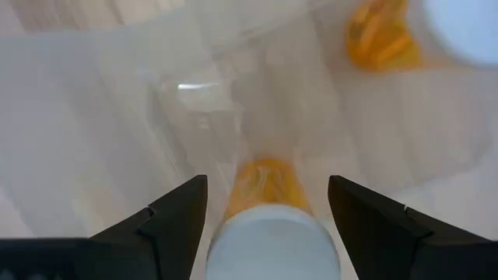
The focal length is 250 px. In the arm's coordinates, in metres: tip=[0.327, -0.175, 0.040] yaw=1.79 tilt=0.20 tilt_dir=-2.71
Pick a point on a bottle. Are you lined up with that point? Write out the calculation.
Bottle: at (271, 225)
Going straight down, the gripper lands at: (272, 185)
Gap right in the picture ≈ -0.002 m
Gap up in the picture ≈ -0.004 m
Picture right, in the arm's axes = (cos(yaw), sin(yaw)) = (cos(1.79), sin(1.79)) = (-0.217, 0.976)
Picture up, in the arm's axes = (-sin(yaw), cos(yaw)) = (-0.976, -0.217)
Move = gap right · picture right + gap up · picture up = -0.002 · (-0.217, 0.976) + (-0.004) · (-0.976, -0.217) = (0.004, -0.001) m
Target = tip + move = (0.327, -0.175) + (0.004, -0.001) = (0.331, -0.176) m
Length of the move = √(0.004² + (-0.001)²) = 0.004 m
Lined up (within 0.02 m)? 0.004 < 0.02, so yes
